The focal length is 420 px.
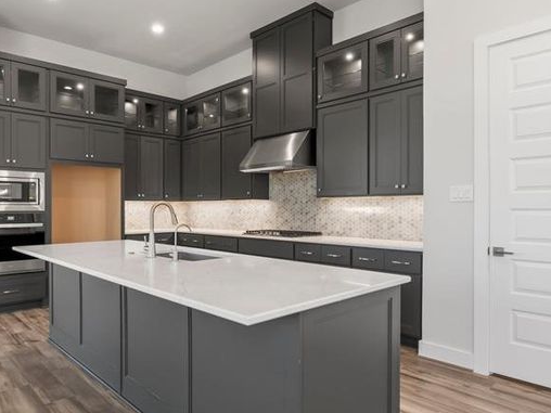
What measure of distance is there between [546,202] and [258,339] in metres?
2.24

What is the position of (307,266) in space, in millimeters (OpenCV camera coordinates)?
(167, 331, 2348)

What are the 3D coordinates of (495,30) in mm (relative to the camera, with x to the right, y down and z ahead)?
(1523, -1235, 3044)

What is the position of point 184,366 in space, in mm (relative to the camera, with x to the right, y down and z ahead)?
(-448, 778, 2003)

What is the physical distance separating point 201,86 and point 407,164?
166 inches

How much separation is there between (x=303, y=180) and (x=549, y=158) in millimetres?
2845

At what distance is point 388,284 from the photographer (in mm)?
1860

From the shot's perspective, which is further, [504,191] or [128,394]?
[504,191]

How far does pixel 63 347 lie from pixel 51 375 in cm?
44

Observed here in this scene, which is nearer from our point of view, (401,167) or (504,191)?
(504,191)

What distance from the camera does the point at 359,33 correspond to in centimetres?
462

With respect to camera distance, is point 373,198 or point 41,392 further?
point 373,198

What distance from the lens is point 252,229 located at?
6.03 meters

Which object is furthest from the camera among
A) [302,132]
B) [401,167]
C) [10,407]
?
[302,132]

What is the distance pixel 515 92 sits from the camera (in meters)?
2.96

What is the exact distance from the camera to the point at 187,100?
6488 mm

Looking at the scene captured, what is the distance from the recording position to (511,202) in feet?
9.81

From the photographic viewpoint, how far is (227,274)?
6.73 feet

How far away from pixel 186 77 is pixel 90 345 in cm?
539

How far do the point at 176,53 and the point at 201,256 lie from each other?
4.17m

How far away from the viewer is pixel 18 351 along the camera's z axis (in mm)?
3287

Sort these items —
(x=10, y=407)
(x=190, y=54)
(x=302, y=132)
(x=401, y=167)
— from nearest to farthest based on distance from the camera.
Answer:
1. (x=10, y=407)
2. (x=401, y=167)
3. (x=302, y=132)
4. (x=190, y=54)

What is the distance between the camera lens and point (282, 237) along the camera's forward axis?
4.78 m
